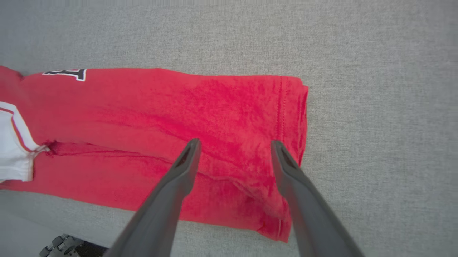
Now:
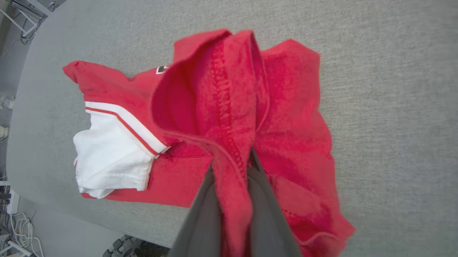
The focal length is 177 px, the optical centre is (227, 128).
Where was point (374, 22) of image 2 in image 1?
[284, 61]
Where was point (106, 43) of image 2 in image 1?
[51, 36]
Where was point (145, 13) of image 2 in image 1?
[94, 12]
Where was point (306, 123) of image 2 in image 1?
[217, 142]
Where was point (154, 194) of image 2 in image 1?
[85, 195]
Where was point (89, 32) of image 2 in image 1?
[36, 20]
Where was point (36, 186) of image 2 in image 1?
out of view
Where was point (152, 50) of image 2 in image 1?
[96, 52]
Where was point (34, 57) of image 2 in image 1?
out of view
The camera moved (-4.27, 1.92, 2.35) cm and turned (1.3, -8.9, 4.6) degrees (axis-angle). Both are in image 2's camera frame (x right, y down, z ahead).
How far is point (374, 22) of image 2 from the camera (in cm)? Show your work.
Match in image 1: (284, 61)
Lens distortion: too large to triangulate
Depth by eye ≈ 13.4 cm
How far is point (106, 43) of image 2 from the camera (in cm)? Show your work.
Match in image 1: (51, 36)
Lens distortion: too large to triangulate
Depth by eye ≈ 26.6 cm
